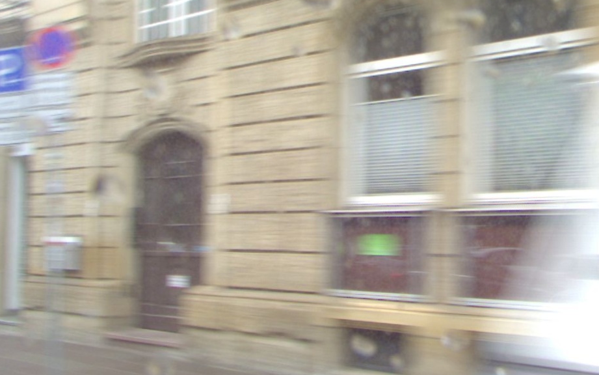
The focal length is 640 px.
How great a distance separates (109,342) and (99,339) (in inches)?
6.9

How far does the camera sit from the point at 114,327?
28.4 feet

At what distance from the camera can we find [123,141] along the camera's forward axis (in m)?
8.98

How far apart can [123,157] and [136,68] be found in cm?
113

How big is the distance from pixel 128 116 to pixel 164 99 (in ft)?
2.45

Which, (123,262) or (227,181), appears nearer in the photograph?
(227,181)

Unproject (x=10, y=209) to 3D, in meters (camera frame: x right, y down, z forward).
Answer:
(-4.41, 0.36, 10.89)

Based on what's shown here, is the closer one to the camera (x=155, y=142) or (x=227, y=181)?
(x=227, y=181)

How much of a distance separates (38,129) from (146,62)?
256cm

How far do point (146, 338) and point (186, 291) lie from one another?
0.73 metres

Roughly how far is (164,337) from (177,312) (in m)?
0.59

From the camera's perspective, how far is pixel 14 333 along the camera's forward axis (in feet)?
31.6

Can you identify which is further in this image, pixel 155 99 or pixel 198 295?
pixel 155 99

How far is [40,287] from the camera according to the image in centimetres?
954

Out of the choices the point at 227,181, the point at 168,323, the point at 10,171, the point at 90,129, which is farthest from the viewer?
the point at 10,171

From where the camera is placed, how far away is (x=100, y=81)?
9.09 metres

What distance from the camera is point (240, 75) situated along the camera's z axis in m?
7.39

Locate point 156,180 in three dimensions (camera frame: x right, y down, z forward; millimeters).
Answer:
(-1904, -79, 9221)

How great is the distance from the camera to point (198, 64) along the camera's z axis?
318 inches

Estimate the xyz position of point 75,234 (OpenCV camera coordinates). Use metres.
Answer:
(-2.92, 0.62, 9.15)

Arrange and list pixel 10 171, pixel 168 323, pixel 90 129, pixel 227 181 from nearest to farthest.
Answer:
1. pixel 227 181
2. pixel 168 323
3. pixel 90 129
4. pixel 10 171

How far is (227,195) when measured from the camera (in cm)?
734

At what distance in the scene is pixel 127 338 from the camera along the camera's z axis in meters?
8.25
